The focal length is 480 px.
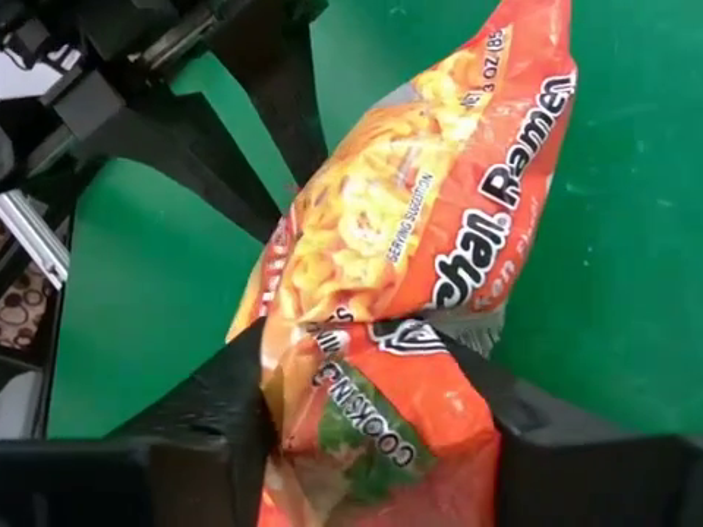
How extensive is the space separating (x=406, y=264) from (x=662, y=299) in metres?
0.07

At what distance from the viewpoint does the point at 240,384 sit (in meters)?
0.07

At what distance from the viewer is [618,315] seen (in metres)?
0.12

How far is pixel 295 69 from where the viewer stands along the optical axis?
14.5 cm

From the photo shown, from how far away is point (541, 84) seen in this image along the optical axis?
0.10 metres

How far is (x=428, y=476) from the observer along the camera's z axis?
2.76 inches

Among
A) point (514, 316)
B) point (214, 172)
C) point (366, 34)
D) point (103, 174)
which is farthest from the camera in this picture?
point (103, 174)

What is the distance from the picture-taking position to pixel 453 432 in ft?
0.22

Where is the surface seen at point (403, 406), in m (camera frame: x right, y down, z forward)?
(0.007, 0.021, 0.071)

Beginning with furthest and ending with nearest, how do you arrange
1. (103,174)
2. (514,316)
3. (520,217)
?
(103,174) > (514,316) > (520,217)

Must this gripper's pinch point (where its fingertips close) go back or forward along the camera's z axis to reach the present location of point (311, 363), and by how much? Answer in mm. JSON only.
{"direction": "back", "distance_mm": 32}

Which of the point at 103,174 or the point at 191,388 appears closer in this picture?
the point at 191,388

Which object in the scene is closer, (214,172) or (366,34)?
(214,172)

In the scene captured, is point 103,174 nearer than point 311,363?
No

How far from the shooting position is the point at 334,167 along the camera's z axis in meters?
0.10

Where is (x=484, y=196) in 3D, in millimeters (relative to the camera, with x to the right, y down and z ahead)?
(24, -12, 91)

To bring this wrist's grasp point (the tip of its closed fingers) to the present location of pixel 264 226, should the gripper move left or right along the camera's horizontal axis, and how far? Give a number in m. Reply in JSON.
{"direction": "left", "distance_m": 0.031}

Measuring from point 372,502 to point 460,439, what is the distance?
1.8 centimetres

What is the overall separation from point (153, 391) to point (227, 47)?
0.17 metres

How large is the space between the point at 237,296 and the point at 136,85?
10.6 cm

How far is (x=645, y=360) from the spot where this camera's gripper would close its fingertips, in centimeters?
6.7

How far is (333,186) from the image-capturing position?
0.301ft

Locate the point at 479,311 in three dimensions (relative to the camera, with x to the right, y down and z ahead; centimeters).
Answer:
(2.3, 0.9, 9.2)

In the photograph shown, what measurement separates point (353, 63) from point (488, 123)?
17.3 cm

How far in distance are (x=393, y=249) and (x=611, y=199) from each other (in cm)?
8.3

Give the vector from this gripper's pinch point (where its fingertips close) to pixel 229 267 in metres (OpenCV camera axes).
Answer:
(-0.061, -0.016, 0.128)

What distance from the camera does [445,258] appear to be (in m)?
0.09
